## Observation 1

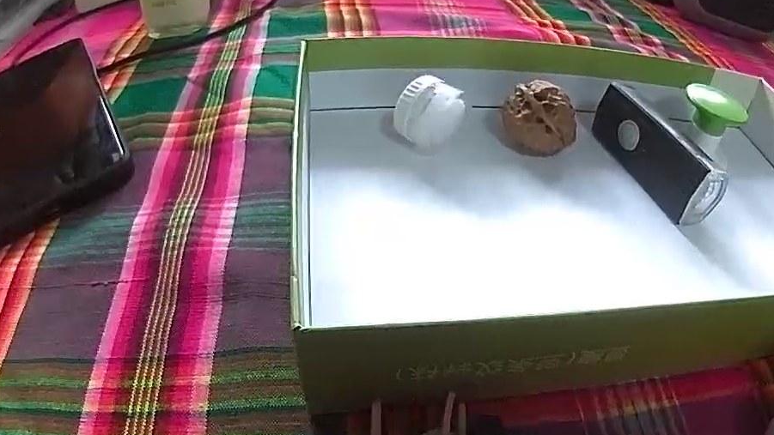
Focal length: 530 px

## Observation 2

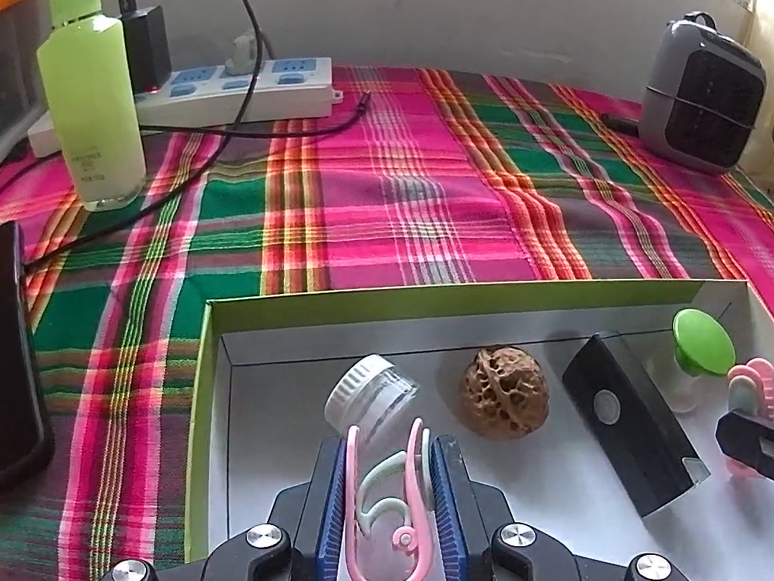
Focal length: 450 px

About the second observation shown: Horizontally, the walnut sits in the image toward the right.
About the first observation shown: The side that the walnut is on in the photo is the right.
